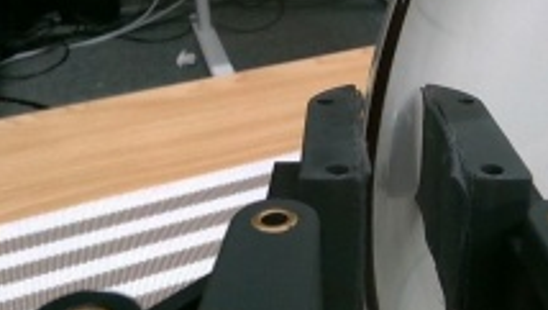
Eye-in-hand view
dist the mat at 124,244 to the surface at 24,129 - 152 millimetres
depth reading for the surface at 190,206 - 356 millimetres
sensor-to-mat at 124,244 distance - 334 millimetres
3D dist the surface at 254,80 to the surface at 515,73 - 357 millimetres
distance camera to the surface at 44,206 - 363 millimetres
